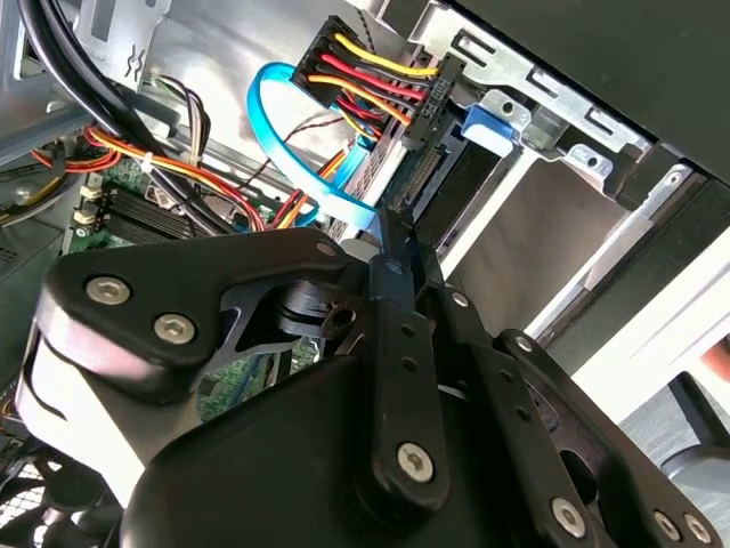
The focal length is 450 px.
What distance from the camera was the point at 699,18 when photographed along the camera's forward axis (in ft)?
0.379

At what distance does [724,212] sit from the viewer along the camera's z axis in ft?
0.469

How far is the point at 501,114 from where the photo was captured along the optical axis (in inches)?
5.62

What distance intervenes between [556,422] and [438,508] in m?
0.051

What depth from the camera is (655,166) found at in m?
0.141

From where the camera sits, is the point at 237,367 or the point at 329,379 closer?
the point at 329,379

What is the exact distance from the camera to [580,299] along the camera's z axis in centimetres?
16.7

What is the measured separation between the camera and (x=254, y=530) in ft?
0.176

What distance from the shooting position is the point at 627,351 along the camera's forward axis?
0.402m

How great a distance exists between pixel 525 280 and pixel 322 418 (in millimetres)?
175

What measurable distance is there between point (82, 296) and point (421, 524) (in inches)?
2.38

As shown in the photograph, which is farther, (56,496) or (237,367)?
(237,367)

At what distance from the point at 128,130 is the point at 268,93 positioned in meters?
0.107

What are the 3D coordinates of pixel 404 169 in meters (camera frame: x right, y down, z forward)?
(0.015, -0.037, 0.164)

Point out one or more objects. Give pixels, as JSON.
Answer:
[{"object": "looped flat blue data cable", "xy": [295, 162]}]

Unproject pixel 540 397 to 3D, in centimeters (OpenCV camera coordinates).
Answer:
(4.1, 2.9, 10.4)

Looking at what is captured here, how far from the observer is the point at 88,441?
0.072m

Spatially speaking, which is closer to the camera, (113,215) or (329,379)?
(329,379)
